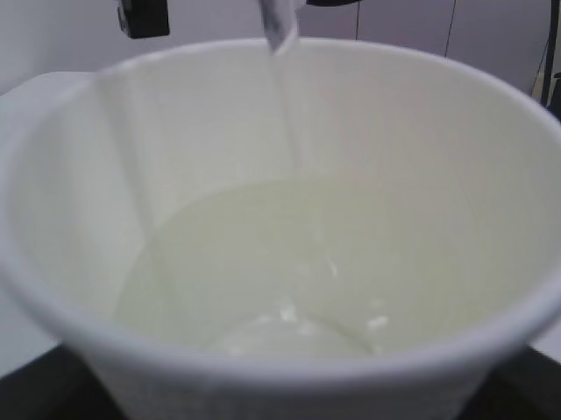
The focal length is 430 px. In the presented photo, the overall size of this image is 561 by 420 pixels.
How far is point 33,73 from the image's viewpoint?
60.3cm

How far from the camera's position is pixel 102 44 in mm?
640

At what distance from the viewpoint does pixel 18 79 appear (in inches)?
23.33

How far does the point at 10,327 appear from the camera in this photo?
0.24 metres

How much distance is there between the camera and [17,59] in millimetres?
581

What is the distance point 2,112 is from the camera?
50.1 centimetres
